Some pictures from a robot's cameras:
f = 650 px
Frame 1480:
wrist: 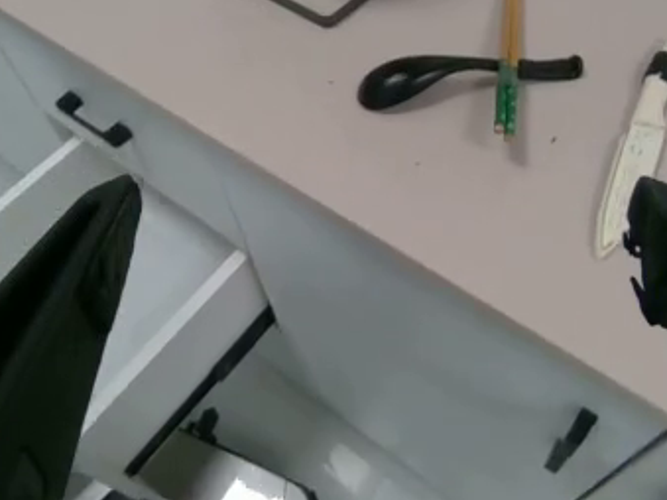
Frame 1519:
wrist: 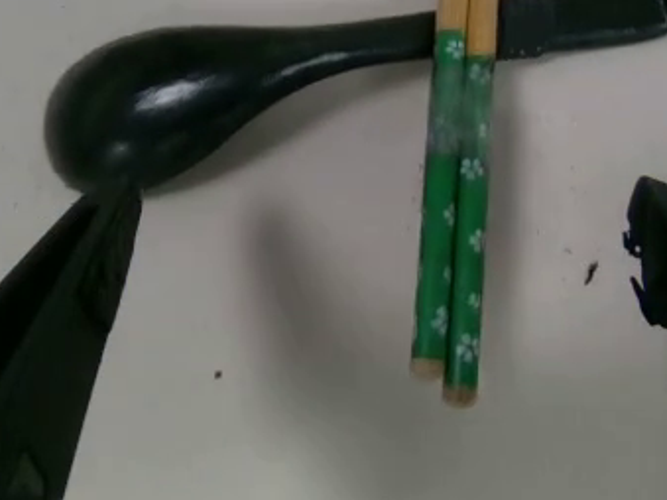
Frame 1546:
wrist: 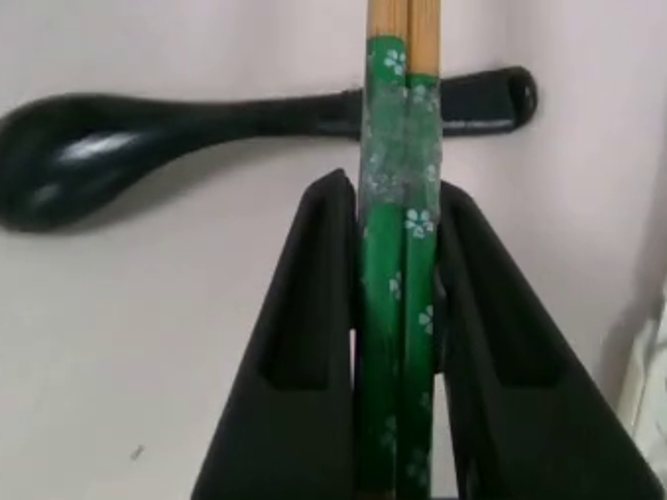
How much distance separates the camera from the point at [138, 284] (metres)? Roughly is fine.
Roughly 0.19 metres
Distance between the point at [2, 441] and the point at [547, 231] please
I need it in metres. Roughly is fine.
Roughly 0.17 metres
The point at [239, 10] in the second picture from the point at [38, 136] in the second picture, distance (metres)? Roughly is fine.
Roughly 0.06 metres
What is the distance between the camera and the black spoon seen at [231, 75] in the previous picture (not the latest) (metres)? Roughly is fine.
Roughly 0.14 metres
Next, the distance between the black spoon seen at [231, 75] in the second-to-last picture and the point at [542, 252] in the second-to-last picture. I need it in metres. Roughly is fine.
Roughly 0.09 metres
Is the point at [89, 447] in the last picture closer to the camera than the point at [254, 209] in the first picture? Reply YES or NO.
YES
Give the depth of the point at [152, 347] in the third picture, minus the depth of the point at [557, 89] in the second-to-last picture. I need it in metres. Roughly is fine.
0.03 metres
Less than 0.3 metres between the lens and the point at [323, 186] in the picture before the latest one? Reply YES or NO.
YES
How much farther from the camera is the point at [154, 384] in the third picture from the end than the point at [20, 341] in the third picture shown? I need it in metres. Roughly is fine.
0.53 metres
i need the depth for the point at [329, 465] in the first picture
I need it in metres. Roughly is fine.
Roughly 1.05 metres
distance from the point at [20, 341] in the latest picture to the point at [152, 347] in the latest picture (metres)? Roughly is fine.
Roughly 0.04 metres
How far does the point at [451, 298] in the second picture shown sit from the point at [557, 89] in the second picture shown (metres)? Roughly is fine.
Roughly 0.07 metres
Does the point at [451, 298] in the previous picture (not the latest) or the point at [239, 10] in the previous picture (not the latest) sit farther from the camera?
The point at [239, 10] in the previous picture (not the latest)
